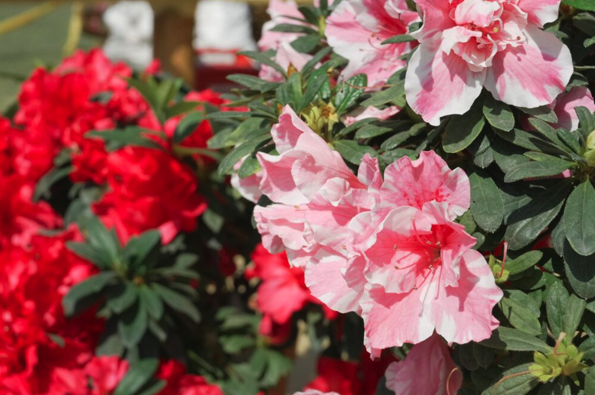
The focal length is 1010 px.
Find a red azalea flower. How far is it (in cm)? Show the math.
Pixel: (149, 194)
Edges: (107, 182), (204, 210)
Apparent size = sqrt((204 - 107)^2 + (210 - 182)^2) = 101 px
True size ≈ 6.2 cm
Distance = focal length * true size / apparent size = 1010 * 6.2 / 101 = 62.0 cm
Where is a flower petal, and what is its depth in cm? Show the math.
Pixel: (530, 70)
Edges: (491, 93), (568, 49)
Apparent size = sqrt((568 - 491)^2 + (93 - 49)^2) = 89 px
True size ≈ 3.7 cm
Distance = focal length * true size / apparent size = 1010 * 3.7 / 89 = 42.0 cm
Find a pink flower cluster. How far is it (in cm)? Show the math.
Pixel: (377, 239)
Edges: (259, 153), (493, 328)
Apparent size = sqrt((493 - 259)^2 + (328 - 153)^2) = 292 px
True size ≈ 11.9 cm
Distance = focal length * true size / apparent size = 1010 * 11.9 / 292 = 41.2 cm
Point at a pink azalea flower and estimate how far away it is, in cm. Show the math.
Pixel: (426, 282)
Edges: (398, 208), (449, 341)
Apparent size = sqrt((449 - 398)^2 + (341 - 208)^2) = 142 px
True size ≈ 5.8 cm
Distance = focal length * true size / apparent size = 1010 * 5.8 / 142 = 41.3 cm
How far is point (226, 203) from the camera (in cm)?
64.6
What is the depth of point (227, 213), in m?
0.642
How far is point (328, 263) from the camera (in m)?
0.430
